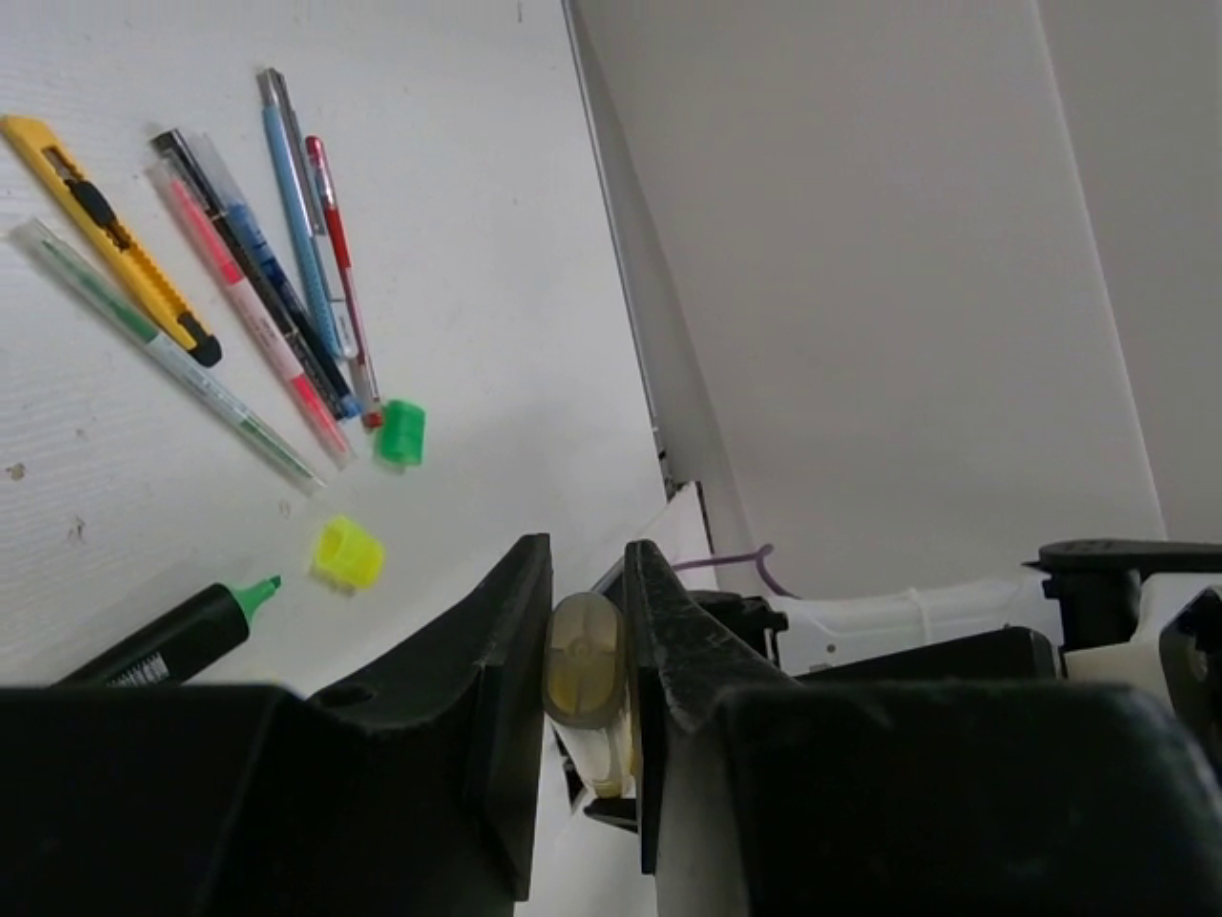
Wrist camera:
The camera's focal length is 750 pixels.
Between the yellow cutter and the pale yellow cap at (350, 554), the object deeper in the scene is the pale yellow cap.
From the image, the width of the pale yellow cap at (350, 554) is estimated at 3 centimeters.
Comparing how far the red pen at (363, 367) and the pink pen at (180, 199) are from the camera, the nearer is the pink pen.
